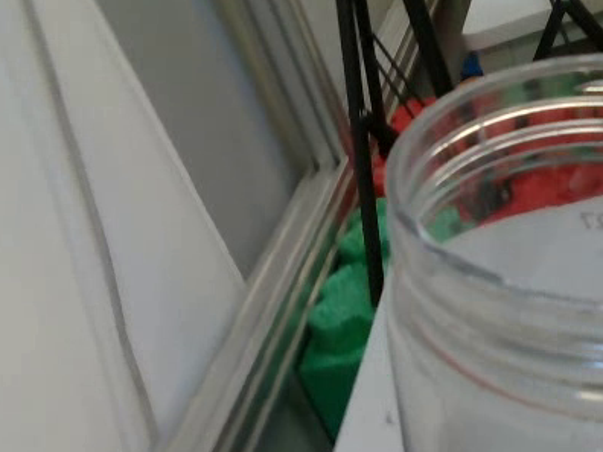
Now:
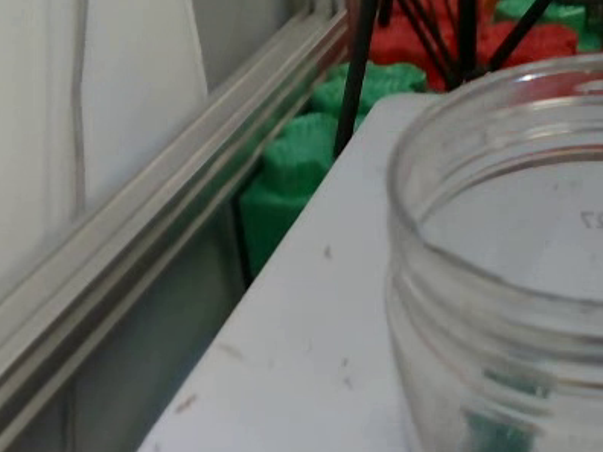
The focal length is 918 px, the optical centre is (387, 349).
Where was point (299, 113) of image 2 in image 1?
[330, 271]
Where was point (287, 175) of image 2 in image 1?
[335, 336]
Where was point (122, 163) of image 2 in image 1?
[183, 379]
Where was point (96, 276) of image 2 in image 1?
out of view
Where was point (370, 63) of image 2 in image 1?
[380, 198]
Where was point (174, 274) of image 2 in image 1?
out of view
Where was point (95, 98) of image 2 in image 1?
[142, 330]
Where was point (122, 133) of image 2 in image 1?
[175, 351]
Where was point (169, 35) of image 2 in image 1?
[193, 246]
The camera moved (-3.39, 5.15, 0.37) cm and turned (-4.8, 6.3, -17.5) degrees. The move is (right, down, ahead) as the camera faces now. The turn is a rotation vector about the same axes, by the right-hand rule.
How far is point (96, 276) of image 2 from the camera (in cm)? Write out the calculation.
Same point in image 1: out of view, so can't triangulate
Depth ≈ 68.8 cm
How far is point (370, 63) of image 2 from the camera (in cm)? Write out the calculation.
Same point in image 1: (380, 198)
Lens distortion: small
Corrected for the turn = (380, 198) rotated by (4.8, -6.3, 17.5) degrees = (338, 108)
Parallax in y = 108 - 63 = 45 px
Pixels from centre = 108 - 349 = -241 px
Depth = (focal length × move down - pixels from centre × move ahead) / parallax = (918 × 5.15 - (-241) × 0.37) / 45 = (4727.7 - (-89.17)) / 45 = 4816.87 / 45 = 107.0 cm
